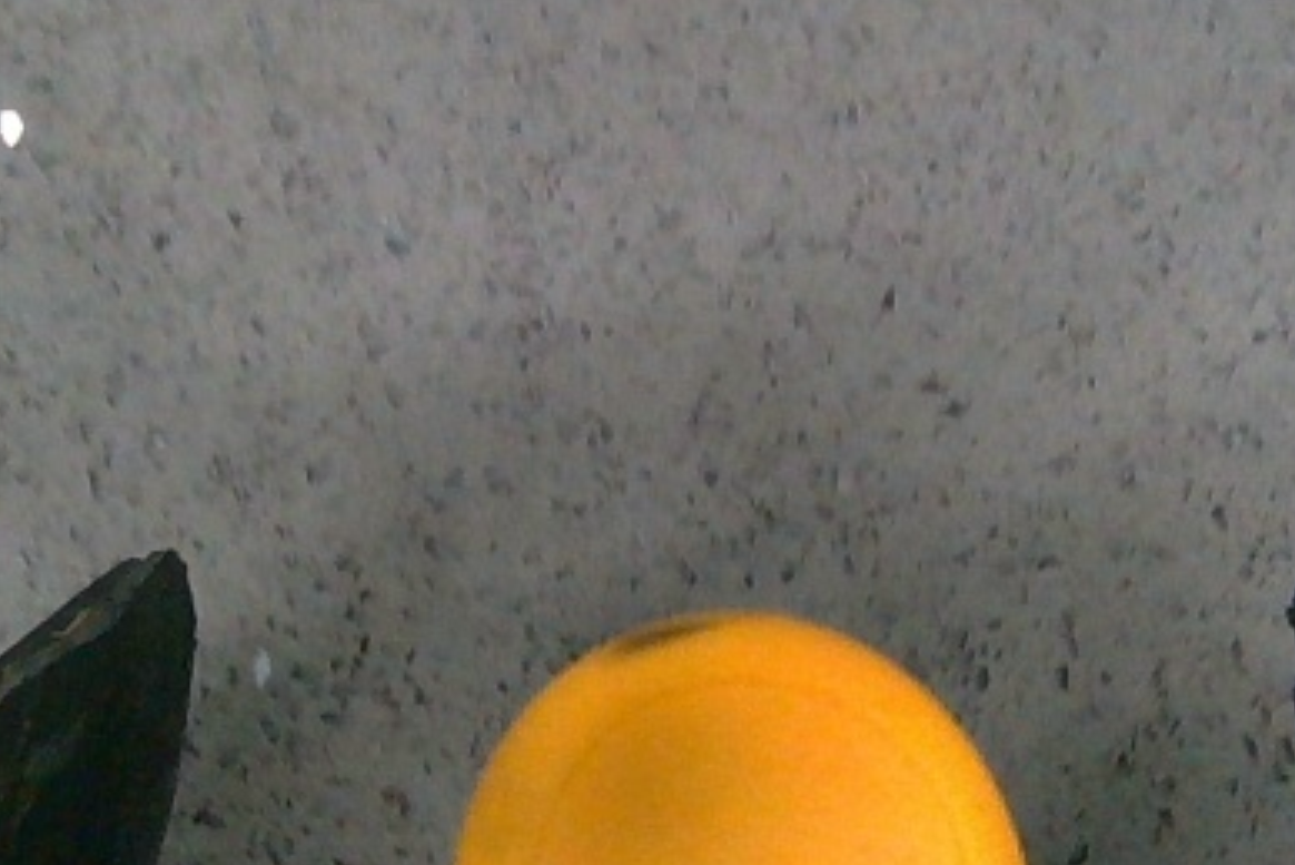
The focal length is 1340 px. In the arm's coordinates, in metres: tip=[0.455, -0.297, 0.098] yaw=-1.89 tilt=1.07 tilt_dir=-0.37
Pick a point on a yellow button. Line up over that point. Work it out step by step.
Yellow button: pixel (742, 853)
Spot straight below the gripper: (617, 767)
Gap right in the picture ~ -0.001 m
Gap up in the picture ~ -0.022 m
Picture right, in the arm's axes = (cos(yaw), sin(yaw)) = (cos(-1.89), sin(-1.89)) = (-0.314, -0.949)
Picture up, in the arm's axes = (-sin(yaw), cos(yaw)) = (0.949, -0.314)
Move = gap right * picture right + gap up * picture up = -0.001 * (-0.314, -0.949) + (-0.022) * (0.949, -0.314) = (-0.021, 0.008) m
Goal = tip + move = (0.455, -0.297) + (-0.021, 0.008) = (0.434, -0.289) m
Distance to move = sqrt((-0.021)**2 + 0.008**2) = 0.022 m
Lined up to begin with (within 0.02 m)? 0.022 >= 0.02, so no
